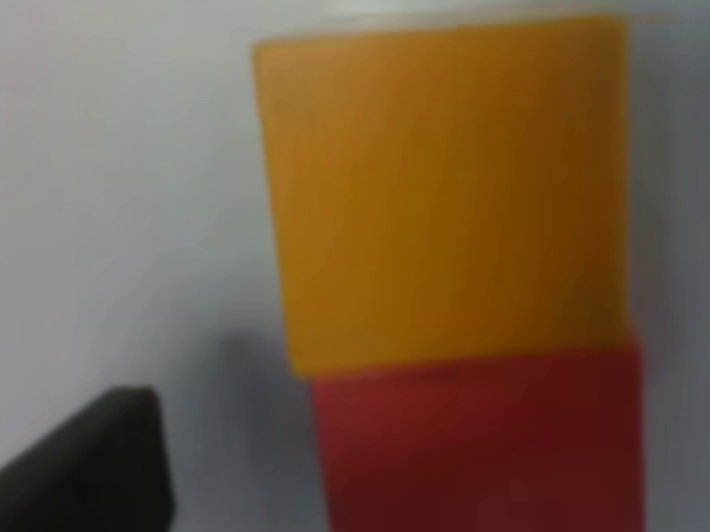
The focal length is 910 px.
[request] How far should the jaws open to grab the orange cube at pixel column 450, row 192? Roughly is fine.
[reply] Roughly 0.04 m
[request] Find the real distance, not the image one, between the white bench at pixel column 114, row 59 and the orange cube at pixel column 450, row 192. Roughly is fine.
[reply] Roughly 0.06 m
